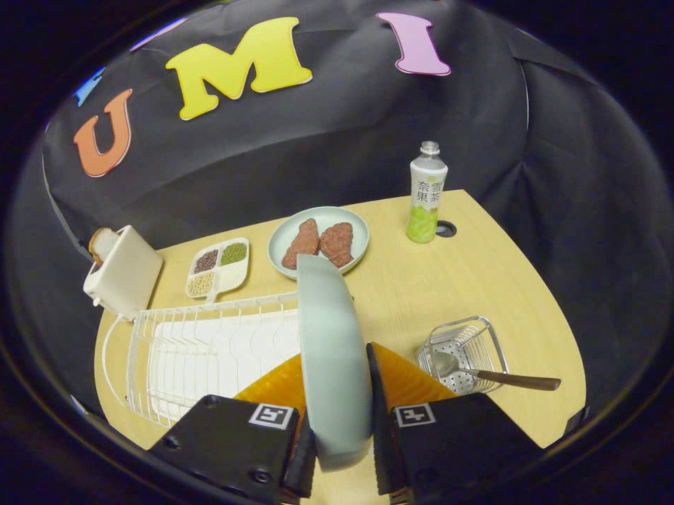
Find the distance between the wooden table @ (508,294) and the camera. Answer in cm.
30.1 cm.
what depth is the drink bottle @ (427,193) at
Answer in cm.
32.8 cm.
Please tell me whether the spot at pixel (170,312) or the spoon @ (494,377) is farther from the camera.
The spot at pixel (170,312).
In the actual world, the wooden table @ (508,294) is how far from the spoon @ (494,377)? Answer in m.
0.224 m.
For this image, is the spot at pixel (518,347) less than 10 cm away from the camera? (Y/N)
N.
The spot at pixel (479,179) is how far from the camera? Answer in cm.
63.5 cm.
